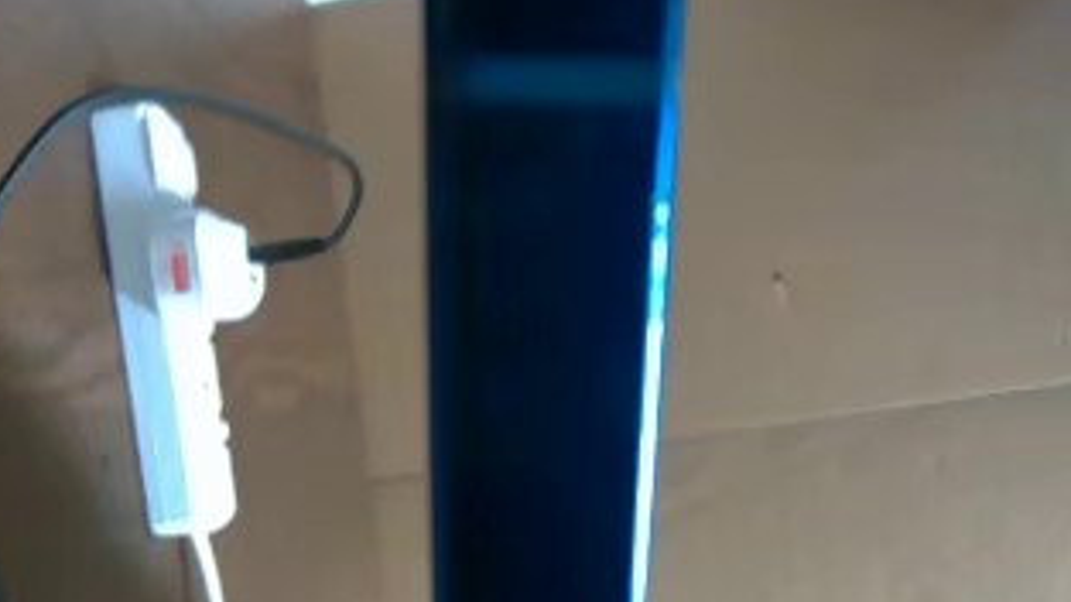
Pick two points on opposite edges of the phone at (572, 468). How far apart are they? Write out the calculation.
Physical span ≈ 1.1 cm
Opposite edges: (432, 468), (651, 468)
Apparent span = 651 - 432 = 219 px
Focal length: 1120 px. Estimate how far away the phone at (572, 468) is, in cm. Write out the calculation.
Distance = focal length · physical span / apparent span = 1120 · 1.1 / 219 = 5.6 cm
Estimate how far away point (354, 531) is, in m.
0.907
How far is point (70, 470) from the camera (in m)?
0.470
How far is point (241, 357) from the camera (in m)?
0.692
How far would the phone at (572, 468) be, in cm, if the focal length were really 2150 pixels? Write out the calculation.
Distance = focal length · physical span / apparent span = 2150 · 1.1 / 219 = 10.8 cm
